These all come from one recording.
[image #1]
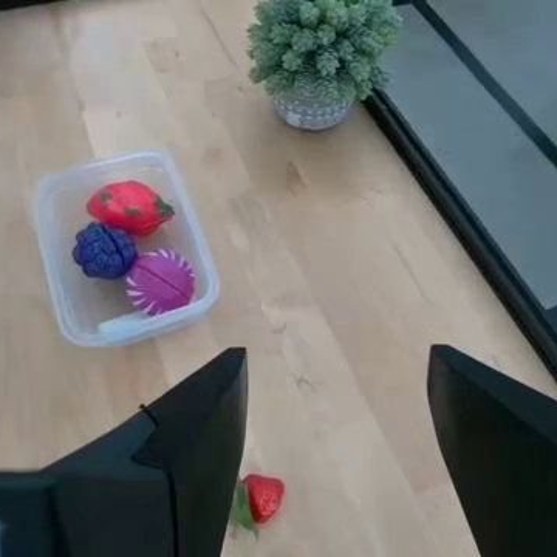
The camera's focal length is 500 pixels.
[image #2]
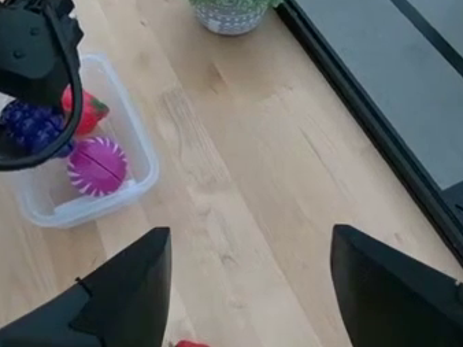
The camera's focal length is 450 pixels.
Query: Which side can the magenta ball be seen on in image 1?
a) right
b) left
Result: b
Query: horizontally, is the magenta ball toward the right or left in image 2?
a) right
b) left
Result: b
